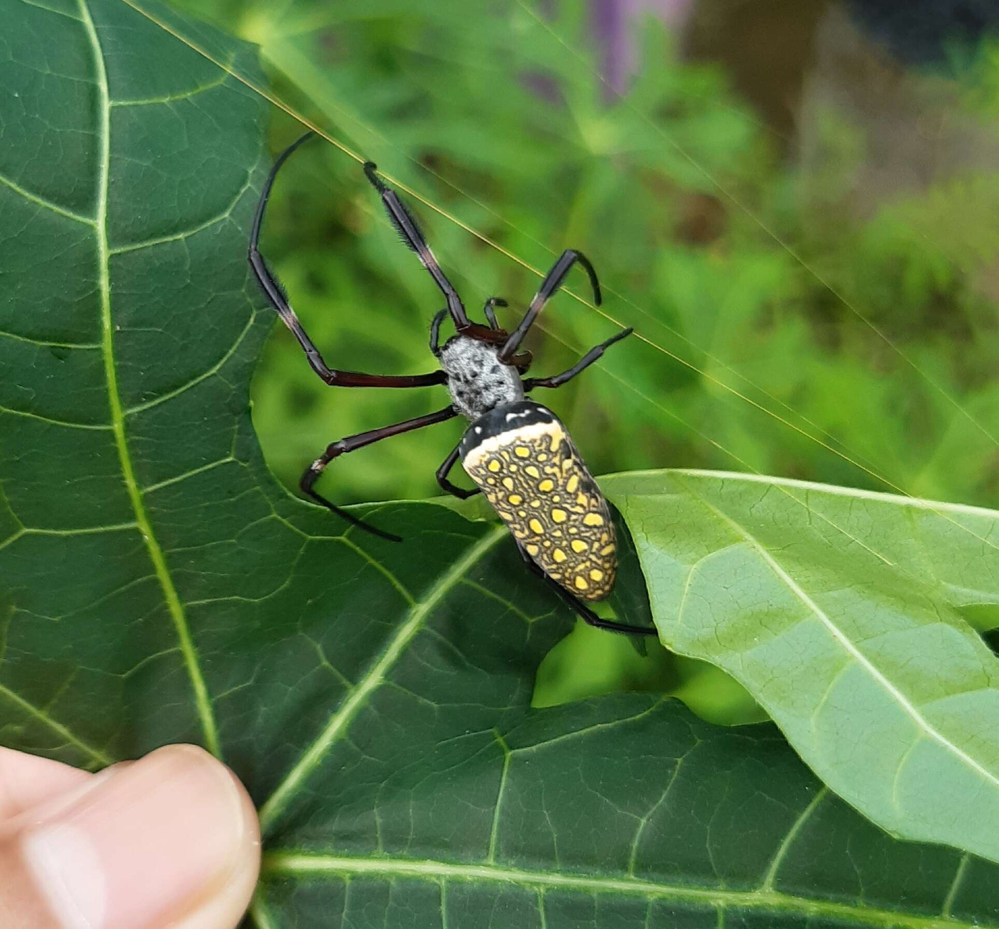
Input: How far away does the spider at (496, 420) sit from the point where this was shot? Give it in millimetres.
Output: About 112 mm
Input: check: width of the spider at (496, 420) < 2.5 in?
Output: Yes
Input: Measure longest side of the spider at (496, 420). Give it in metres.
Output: About 0.058 m
